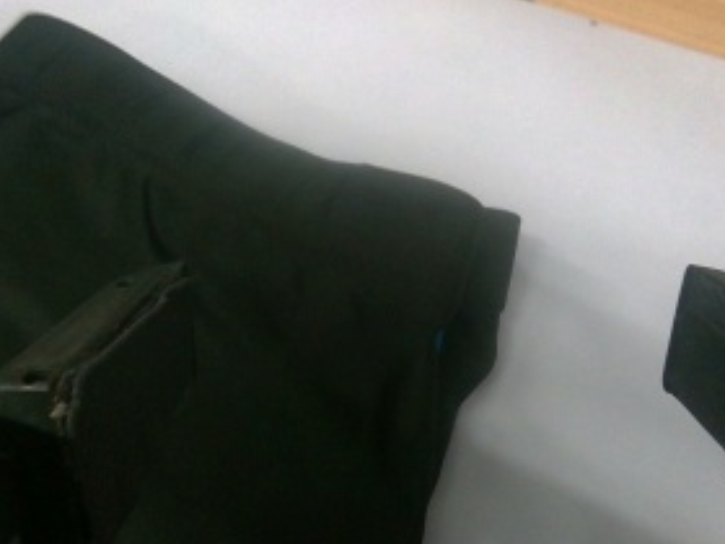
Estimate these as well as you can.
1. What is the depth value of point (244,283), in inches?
5.5 inches.
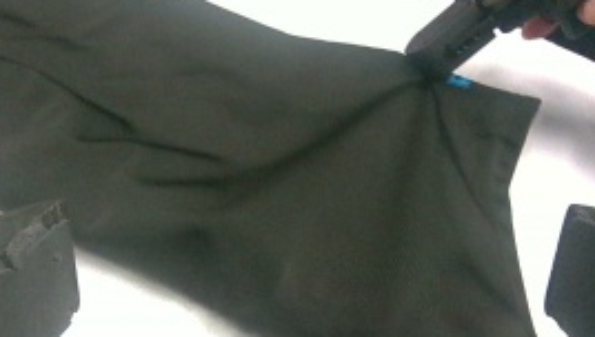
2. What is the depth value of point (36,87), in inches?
8.1 inches.
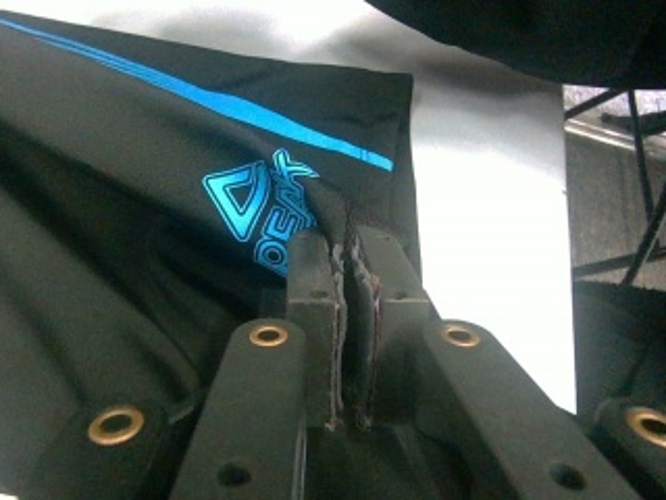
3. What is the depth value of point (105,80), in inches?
7.3 inches.
